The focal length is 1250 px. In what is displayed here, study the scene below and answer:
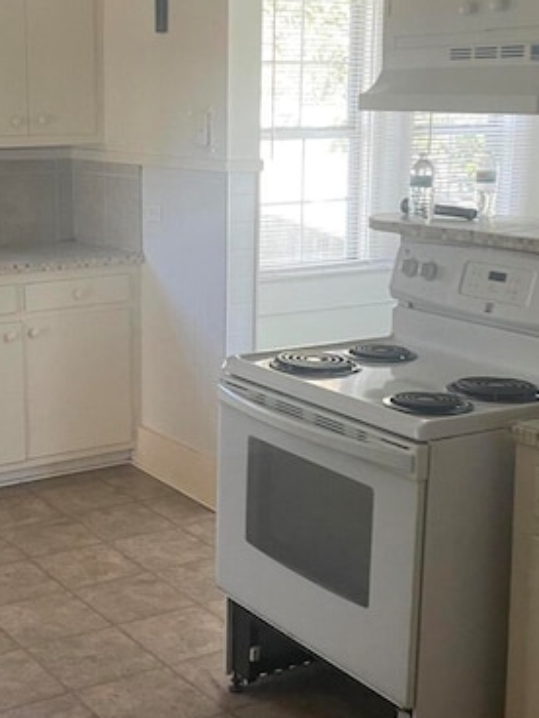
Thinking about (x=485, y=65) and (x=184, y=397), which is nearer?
(x=485, y=65)

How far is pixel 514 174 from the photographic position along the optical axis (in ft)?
19.9

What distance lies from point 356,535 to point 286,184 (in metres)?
2.94

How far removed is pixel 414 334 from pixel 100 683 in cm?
127

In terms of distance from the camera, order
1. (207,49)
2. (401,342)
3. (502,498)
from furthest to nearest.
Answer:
1. (207,49)
2. (401,342)
3. (502,498)

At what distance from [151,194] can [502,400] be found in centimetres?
238

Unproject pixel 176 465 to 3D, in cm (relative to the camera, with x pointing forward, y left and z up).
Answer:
(491, 37, -42)

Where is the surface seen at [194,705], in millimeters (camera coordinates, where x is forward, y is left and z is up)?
(3223, 196, -894)

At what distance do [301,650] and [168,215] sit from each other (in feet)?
6.52

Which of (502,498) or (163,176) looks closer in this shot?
(502,498)

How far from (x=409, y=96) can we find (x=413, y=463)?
1091 mm

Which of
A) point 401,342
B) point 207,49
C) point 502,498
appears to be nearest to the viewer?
point 502,498

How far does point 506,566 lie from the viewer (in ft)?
9.20

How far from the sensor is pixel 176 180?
472 cm

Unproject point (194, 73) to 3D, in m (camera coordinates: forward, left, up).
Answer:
(4.53, 0.28, 1.04)

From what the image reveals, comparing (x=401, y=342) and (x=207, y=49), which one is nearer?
(x=401, y=342)

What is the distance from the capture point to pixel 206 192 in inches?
179

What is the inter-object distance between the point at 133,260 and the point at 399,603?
2566mm

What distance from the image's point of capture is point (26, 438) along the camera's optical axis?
4.87m

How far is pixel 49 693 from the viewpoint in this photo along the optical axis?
324 cm

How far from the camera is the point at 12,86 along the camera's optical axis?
4.85m

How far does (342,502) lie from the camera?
9.44 feet

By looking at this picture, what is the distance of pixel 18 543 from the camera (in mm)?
4308
